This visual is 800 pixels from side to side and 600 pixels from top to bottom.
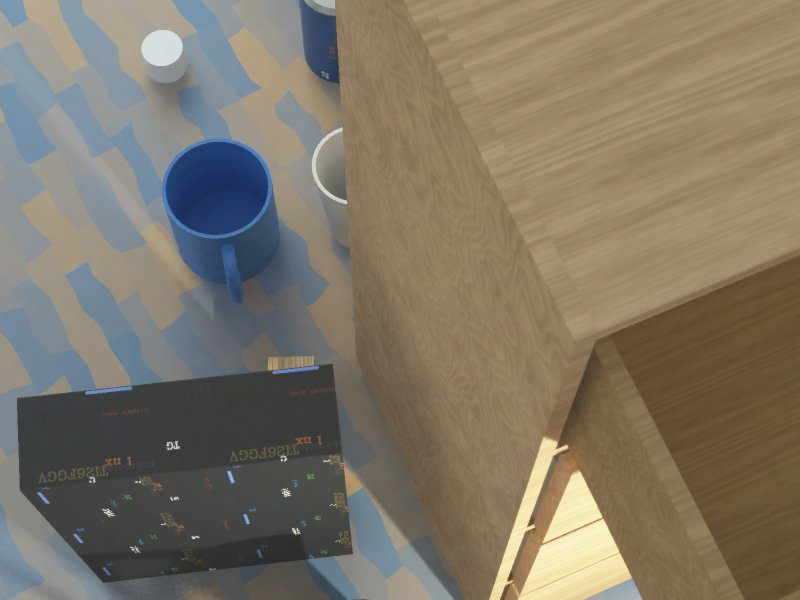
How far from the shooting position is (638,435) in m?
0.615

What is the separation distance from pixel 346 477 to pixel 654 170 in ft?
2.265

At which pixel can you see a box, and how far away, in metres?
(190, 472), 0.956 metres

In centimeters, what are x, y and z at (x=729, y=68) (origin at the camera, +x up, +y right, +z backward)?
(9.2, 13.2, -62.7)

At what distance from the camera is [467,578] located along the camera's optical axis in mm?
1157

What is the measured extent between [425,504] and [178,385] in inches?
12.53

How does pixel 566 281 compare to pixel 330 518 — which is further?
pixel 330 518

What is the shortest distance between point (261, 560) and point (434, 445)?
0.773 feet

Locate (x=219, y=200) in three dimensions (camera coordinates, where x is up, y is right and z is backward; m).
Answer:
(0.085, -0.154, -1.340)

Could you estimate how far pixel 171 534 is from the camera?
1102 mm

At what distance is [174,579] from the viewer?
1.228 metres

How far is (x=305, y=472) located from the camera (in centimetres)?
98.8

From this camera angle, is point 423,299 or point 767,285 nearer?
point 767,285

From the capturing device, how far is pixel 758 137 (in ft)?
2.022

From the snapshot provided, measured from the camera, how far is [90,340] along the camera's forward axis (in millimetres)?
1298

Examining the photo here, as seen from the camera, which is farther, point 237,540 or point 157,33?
point 157,33

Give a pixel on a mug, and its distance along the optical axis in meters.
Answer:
(219, 205), 1.338 meters

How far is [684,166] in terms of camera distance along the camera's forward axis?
61.1 centimetres

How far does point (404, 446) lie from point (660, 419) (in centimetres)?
48.7
